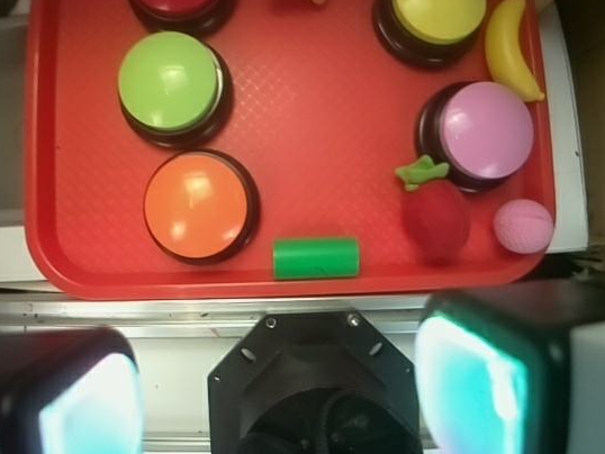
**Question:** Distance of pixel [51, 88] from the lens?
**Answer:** roughly 27.8 cm

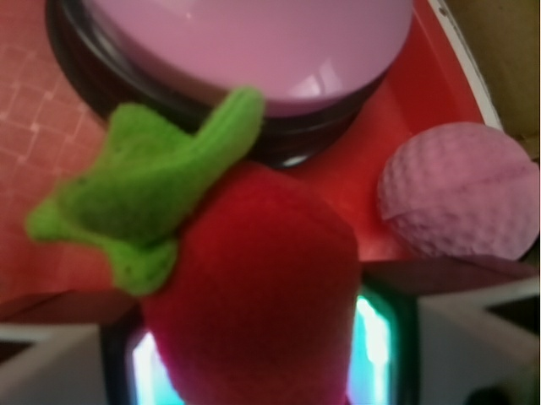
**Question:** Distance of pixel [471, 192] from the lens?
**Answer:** roughly 5.8 cm

